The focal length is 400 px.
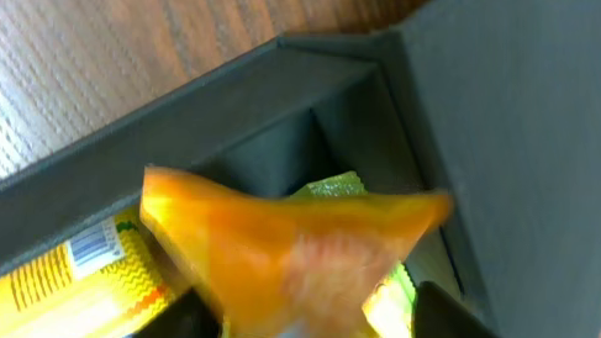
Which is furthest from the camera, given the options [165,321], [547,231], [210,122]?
[547,231]

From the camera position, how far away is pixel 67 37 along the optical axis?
0.135m

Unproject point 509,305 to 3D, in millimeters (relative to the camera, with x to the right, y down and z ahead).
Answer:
(66, 43, 125)

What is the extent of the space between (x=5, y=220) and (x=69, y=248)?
0.017 metres

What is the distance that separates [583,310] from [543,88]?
11.3cm

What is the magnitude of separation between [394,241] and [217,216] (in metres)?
0.033

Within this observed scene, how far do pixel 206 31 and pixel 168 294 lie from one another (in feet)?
0.303

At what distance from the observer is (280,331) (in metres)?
0.075

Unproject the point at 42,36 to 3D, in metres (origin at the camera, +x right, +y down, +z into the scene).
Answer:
(-0.085, -0.044, 0.133)

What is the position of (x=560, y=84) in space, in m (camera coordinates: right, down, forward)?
(0.097, -0.031, 0.144)

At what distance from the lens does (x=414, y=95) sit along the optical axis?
0.089 meters

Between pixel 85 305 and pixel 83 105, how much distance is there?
0.238ft

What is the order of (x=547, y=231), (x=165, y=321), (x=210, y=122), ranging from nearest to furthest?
1. (x=165, y=321)
2. (x=210, y=122)
3. (x=547, y=231)

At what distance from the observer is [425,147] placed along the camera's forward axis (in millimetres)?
94

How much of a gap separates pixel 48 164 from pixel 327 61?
0.106 m

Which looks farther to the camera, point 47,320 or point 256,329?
point 47,320

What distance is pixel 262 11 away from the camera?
0.494 feet

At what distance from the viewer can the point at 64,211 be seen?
0.290 ft

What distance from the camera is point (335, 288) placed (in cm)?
7.4

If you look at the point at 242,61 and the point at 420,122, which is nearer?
the point at 420,122

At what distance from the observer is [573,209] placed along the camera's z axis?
6.30 inches

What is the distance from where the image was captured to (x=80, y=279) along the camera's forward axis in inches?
4.15

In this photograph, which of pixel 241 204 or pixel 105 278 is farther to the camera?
pixel 105 278
